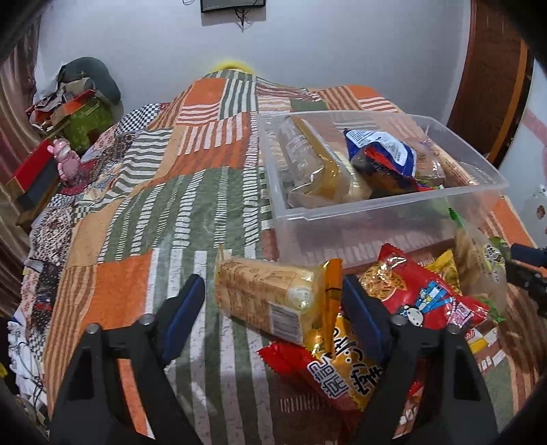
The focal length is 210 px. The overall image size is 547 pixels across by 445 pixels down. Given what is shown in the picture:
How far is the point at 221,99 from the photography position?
0.516 metres

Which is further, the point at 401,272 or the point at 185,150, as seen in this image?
the point at 185,150

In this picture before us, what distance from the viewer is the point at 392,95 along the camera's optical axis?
53.85 inches

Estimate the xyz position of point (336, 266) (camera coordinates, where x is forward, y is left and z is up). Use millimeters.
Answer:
(95, -30, -21)

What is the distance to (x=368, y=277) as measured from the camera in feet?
0.384

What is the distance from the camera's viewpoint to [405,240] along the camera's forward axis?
0.451 ft

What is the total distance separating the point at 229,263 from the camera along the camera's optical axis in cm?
12.9

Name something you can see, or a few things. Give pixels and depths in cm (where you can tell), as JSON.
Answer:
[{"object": "clear bin", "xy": [393, 223]}, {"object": "cracker pack", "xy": [263, 301], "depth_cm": 10.7}]

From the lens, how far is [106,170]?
54.1 cm

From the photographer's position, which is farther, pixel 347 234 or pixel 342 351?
pixel 347 234

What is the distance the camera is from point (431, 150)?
0.192 metres

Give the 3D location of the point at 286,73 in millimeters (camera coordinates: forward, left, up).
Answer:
(1218, -83, 1038)

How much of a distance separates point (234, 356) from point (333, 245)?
104 millimetres

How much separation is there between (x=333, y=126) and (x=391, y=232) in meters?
0.151

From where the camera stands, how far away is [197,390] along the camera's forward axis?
10.7 cm

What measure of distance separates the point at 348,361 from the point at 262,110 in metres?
0.510

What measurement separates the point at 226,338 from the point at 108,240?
20.5cm

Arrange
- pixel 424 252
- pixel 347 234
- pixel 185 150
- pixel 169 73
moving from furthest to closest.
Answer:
pixel 169 73 → pixel 185 150 → pixel 424 252 → pixel 347 234
